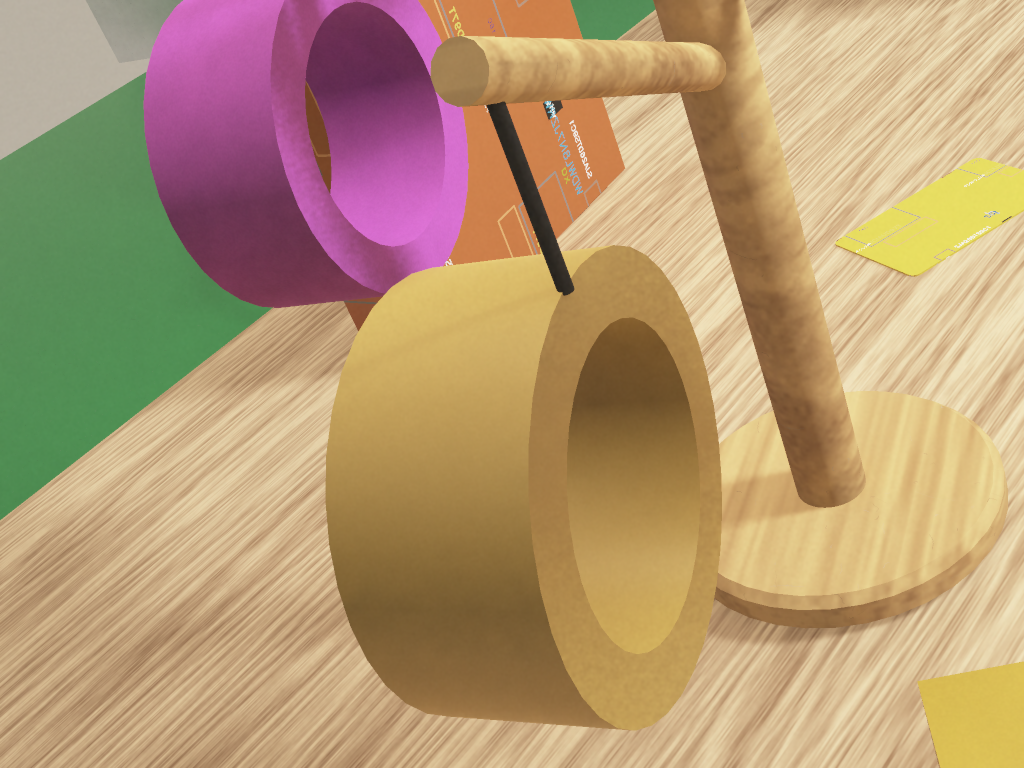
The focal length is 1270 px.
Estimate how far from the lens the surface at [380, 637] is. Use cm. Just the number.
26.7
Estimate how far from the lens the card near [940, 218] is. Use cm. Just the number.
56.0
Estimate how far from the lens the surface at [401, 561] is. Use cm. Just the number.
25.6
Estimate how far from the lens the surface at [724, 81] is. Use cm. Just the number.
33.6
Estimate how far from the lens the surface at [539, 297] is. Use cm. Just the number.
26.1
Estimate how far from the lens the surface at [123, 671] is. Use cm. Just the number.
49.7
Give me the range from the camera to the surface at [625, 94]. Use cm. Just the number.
28.7
